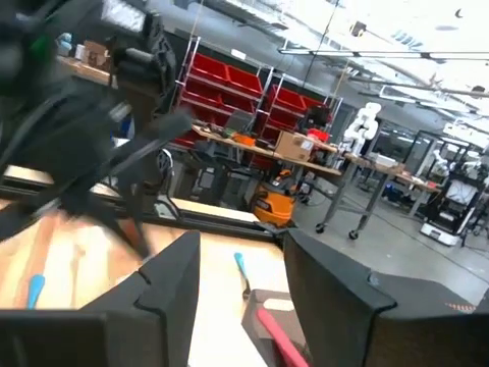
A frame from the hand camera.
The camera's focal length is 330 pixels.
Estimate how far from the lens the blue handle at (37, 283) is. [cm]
44.7
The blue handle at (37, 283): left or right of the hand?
left
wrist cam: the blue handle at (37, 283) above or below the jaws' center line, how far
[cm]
22.9 down
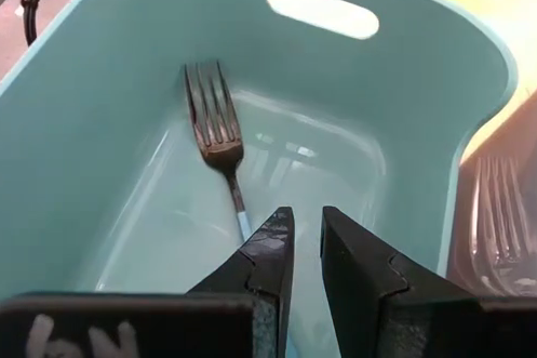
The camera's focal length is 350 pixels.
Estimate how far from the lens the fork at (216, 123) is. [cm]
16.5
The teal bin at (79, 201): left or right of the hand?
left
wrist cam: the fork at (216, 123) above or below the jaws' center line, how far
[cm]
1.8 up
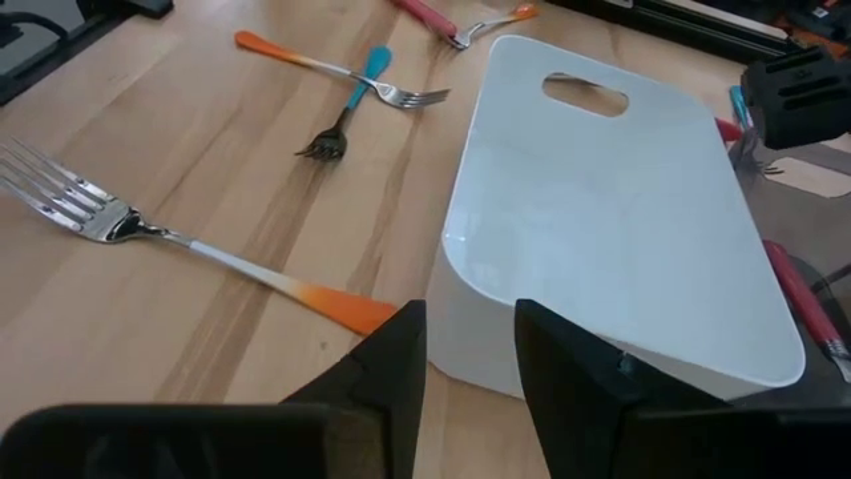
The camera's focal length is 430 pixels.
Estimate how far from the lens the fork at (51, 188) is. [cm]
21.5
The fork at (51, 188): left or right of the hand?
left
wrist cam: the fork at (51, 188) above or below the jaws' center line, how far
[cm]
0.5 up
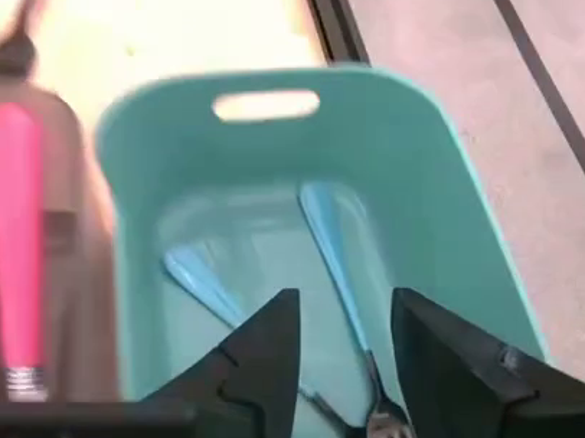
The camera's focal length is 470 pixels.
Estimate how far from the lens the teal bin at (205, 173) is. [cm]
22.6
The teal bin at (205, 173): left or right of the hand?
left
